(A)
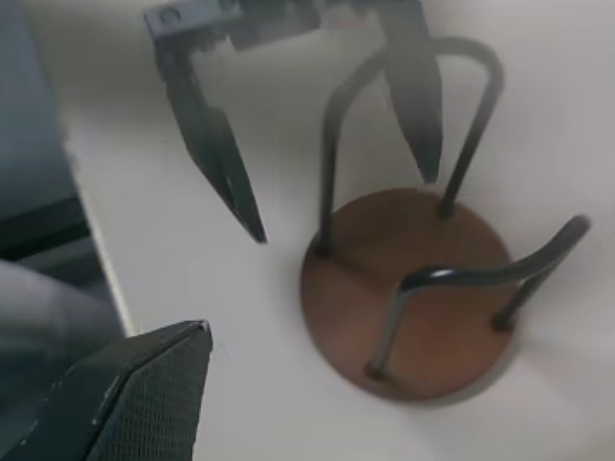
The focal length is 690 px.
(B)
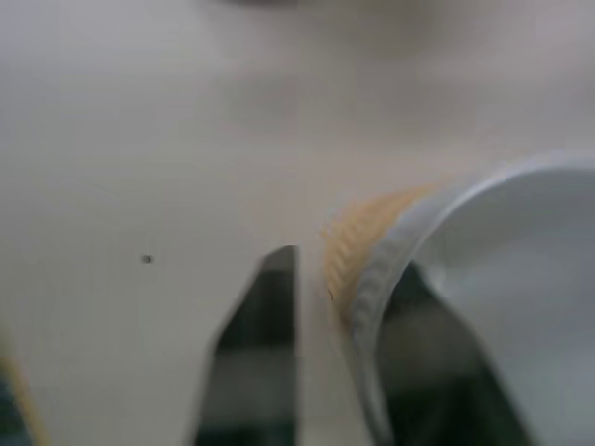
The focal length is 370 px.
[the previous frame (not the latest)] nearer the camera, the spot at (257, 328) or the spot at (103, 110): the spot at (257, 328)
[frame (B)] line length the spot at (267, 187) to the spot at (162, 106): 2.1 in
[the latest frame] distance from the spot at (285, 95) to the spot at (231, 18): 1.4 in
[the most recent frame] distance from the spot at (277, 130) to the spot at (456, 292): 3.7 in
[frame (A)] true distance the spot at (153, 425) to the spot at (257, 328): 9.0 in
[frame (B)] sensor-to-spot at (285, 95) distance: 6.1 in
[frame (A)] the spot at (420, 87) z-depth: 10.3 in
